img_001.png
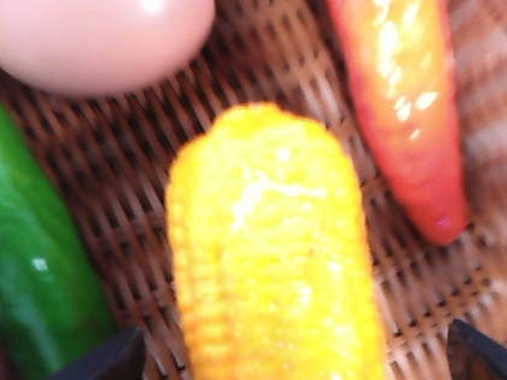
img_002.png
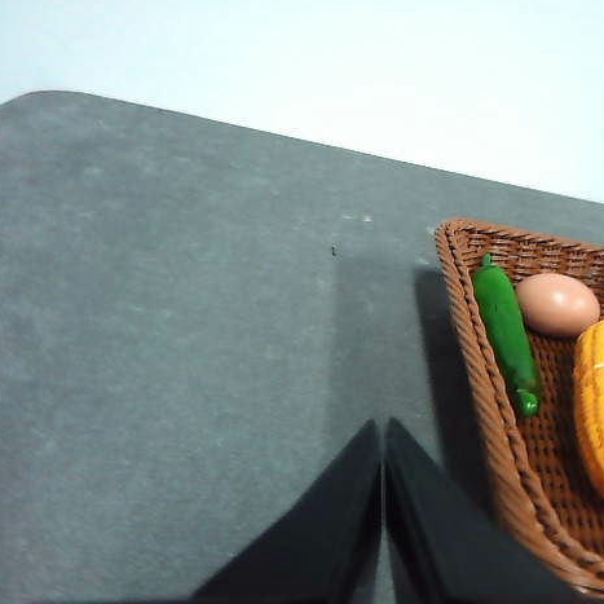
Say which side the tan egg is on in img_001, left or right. left
